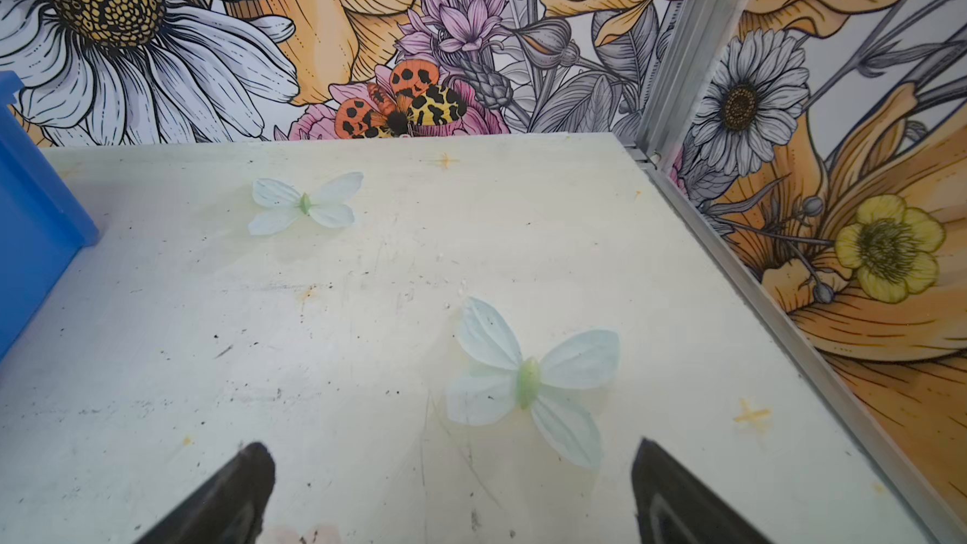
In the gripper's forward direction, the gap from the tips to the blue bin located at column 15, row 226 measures 6.3 inches.
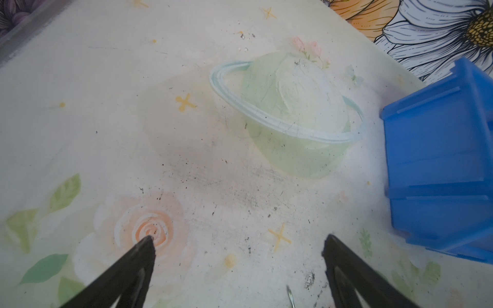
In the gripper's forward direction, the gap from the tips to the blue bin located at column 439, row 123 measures 6.5 inches.
